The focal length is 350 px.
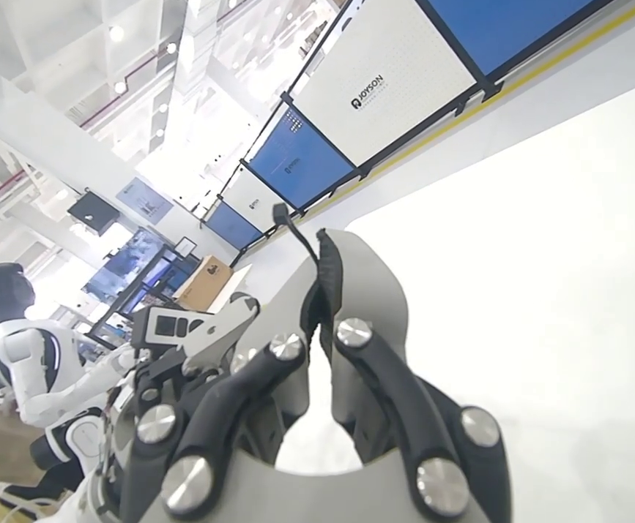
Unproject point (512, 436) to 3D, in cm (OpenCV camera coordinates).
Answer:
(13.0, 11.6, 21.2)

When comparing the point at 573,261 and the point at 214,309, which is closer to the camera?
the point at 573,261

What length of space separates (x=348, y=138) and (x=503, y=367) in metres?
2.88

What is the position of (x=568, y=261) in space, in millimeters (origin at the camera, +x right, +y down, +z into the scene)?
(205, 0, 260)

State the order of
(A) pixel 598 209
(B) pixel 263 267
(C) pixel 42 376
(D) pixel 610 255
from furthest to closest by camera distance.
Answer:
1. (B) pixel 263 267
2. (C) pixel 42 376
3. (A) pixel 598 209
4. (D) pixel 610 255

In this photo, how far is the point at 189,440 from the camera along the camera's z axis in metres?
0.07

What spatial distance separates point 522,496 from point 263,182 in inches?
150.51

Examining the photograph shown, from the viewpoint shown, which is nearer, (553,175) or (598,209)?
(598,209)

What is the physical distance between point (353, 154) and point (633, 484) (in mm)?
3034

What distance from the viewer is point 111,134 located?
650.0cm

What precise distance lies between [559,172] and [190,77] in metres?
7.95

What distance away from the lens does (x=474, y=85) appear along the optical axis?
213.6cm

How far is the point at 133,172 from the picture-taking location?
15.808ft

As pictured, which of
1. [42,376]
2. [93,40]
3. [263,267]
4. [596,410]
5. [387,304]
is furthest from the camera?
[93,40]

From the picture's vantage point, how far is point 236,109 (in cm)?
706.0

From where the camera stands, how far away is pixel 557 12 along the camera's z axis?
67.42 inches

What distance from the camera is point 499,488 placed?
0.06m

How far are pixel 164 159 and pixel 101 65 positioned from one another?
1865mm

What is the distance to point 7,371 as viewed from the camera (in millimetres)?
1281

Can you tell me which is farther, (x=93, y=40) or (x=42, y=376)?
(x=93, y=40)

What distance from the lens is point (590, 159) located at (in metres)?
0.31

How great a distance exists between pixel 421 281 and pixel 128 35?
7.83 m

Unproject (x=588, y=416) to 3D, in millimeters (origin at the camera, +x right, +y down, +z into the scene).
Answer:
(160, 91, 187)
